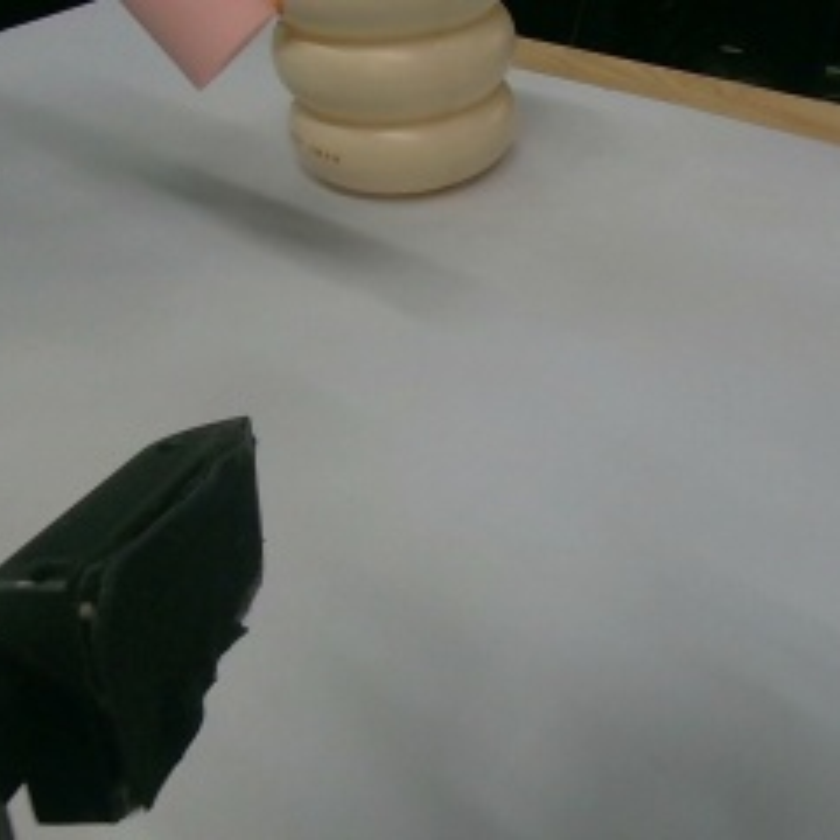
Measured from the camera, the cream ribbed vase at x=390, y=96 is 29 centimetres away.
